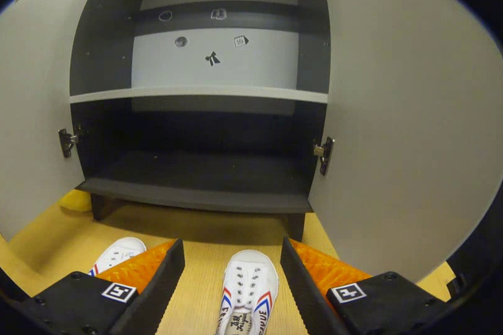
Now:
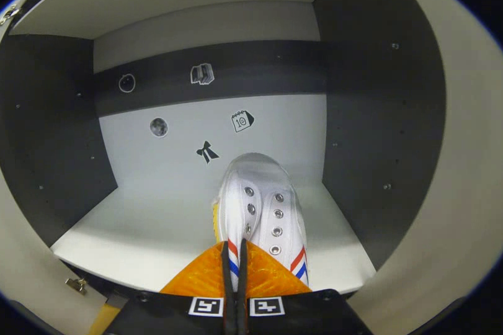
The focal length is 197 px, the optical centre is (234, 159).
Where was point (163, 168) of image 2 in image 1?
[176, 72]
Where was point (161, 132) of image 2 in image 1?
[182, 45]
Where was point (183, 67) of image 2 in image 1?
[206, 10]
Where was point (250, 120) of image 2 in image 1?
[246, 41]
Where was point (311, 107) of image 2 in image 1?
[288, 38]
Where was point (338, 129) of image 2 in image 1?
[304, 45]
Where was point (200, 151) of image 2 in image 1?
[207, 57]
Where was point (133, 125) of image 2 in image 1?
[161, 41]
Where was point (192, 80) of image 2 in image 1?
[212, 16]
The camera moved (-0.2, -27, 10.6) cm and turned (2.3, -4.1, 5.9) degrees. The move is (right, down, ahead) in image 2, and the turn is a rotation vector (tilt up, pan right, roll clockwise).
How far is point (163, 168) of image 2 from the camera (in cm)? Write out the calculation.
Match in image 1: (176, 72)
Lens distortion: too large to triangulate
Depth by eye ≈ 41.4 cm
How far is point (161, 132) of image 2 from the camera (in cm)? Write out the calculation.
Match in image 1: (182, 45)
Lens distortion: too large to triangulate
Depth by eye ≈ 38.4 cm
